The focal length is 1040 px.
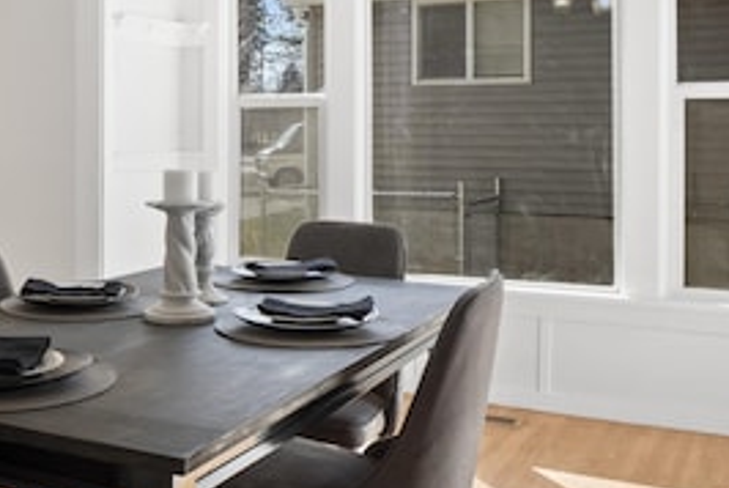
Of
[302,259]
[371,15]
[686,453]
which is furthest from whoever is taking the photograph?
[371,15]

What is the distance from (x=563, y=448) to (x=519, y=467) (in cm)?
32

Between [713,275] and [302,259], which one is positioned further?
[713,275]

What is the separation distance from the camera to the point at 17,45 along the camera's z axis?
4.99 m

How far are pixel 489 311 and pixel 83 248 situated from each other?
3.04 m

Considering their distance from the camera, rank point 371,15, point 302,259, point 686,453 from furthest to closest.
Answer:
point 371,15 > point 686,453 > point 302,259

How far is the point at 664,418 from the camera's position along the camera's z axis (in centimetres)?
464

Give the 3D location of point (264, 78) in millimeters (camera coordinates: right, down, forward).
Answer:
(-514, -853, 5315)

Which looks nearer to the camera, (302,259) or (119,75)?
(302,259)

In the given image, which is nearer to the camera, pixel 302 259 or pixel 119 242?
pixel 302 259

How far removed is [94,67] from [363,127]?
1.33 metres

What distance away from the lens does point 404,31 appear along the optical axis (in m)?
5.06

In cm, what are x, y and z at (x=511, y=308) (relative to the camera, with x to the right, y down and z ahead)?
(62, 27, 482)

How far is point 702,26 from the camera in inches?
179

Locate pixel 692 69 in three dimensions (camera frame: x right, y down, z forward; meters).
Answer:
(1.32, -0.73, 4.58)

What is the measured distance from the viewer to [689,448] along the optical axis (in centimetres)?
436

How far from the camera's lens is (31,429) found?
1.59 meters

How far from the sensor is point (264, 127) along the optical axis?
535 centimetres

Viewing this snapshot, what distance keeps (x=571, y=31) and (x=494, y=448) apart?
1.83 metres

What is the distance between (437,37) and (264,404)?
137 inches

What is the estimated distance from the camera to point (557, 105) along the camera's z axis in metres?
4.81

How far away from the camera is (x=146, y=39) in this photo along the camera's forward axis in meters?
4.93

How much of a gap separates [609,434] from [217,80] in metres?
2.44
